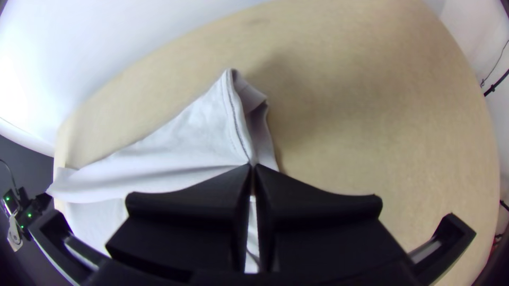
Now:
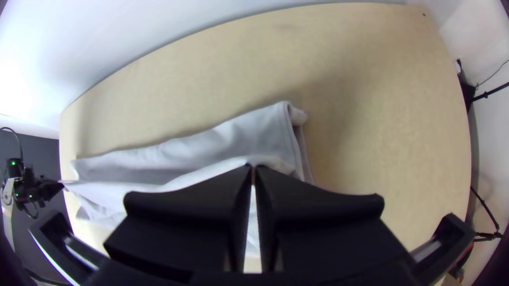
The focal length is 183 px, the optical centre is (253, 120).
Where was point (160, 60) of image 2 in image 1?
[139, 70]
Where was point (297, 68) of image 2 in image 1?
[268, 59]
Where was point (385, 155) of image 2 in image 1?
[393, 157]
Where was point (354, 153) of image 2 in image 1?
[349, 158]
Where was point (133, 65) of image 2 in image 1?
[118, 78]
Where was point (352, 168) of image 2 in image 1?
[347, 178]
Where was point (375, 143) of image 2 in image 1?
[378, 141]
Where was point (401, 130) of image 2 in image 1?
[411, 120]
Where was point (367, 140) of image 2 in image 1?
[365, 137]
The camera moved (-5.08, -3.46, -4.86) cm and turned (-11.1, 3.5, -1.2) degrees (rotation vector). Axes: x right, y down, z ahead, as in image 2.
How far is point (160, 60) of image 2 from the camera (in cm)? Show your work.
Match in image 1: (139, 70)
Lens distortion: too large to triangulate
Depth by eye ≈ 28.7 cm
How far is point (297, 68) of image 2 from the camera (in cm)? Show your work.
Match in image 1: (268, 59)
Lens distortion: small
Corrected for the turn = (268, 59) rotated by (11.1, -3.5, 1.2) degrees = (259, 17)
Shift in y = 17 − 68 = -51 px
Pixels from centre = 17 − 120 = -103 px
Depth = (focal length × move down − pixels from centre × move ahead) ÷ shift = (183 × (-3.46) − (-103) × (-4.86)) ÷ (-51) = (-633.18 − 500.58) ÷ (-51) = -1133.76 ÷ (-51) = 22.2 cm
